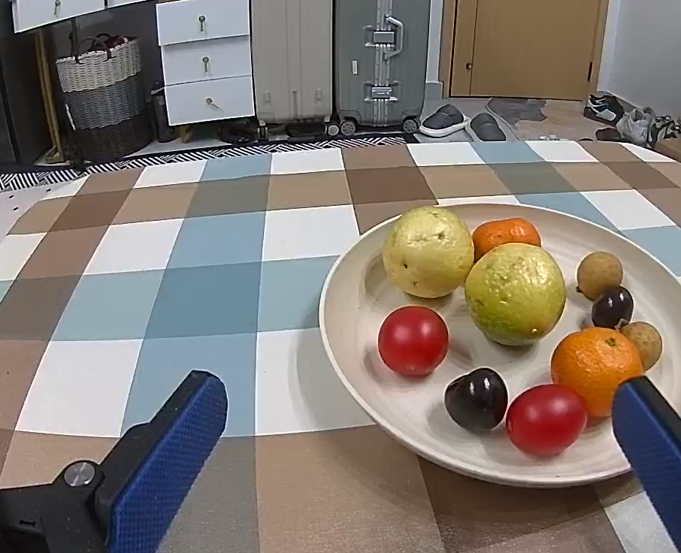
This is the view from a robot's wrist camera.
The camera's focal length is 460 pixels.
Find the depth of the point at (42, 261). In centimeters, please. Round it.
The camera is 34 cm from the point at (42, 261).
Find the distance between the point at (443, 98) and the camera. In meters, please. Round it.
2.79 m, roughly.
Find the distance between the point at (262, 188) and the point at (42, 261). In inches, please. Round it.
My estimate is 9 in.
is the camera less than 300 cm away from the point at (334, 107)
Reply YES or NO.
YES
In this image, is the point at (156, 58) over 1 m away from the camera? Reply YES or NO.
YES
